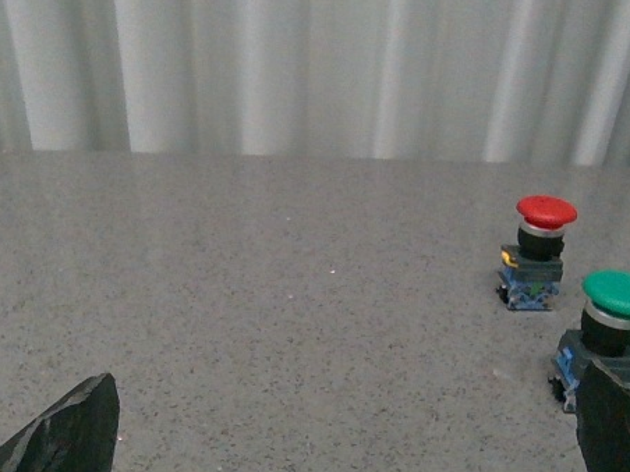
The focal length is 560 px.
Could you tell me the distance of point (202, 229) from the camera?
1.661 feet

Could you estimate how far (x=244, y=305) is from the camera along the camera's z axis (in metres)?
0.395

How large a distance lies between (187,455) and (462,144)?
1.816 feet

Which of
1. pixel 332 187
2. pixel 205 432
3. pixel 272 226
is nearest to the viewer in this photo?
pixel 205 432

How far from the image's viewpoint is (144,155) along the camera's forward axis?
0.689 m

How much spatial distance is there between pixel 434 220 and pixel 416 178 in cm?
11.6

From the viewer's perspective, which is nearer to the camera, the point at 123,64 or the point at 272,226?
the point at 272,226

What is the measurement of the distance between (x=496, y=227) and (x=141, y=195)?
35.5 cm

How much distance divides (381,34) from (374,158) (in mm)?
144

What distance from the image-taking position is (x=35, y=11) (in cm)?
63.5

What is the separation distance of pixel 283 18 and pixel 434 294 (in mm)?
388

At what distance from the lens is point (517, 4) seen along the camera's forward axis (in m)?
0.637

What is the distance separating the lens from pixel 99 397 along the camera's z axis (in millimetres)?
86

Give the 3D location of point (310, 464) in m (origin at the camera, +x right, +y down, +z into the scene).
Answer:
(-0.002, 0.114, 0.270)

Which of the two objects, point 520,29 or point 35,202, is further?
point 520,29

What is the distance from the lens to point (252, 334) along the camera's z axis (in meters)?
0.365

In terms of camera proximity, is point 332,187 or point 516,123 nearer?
point 332,187

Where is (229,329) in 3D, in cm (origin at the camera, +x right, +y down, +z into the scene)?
(-5.8, 6.3, 37.0)

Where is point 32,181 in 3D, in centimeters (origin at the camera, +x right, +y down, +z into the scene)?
(-31.1, -6.0, 60.0)

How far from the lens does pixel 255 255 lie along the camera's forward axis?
1.519 ft

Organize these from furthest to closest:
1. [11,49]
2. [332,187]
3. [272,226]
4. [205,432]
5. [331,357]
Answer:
1. [11,49]
2. [332,187]
3. [272,226]
4. [331,357]
5. [205,432]

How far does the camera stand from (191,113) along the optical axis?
701mm

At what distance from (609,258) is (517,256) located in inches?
5.60
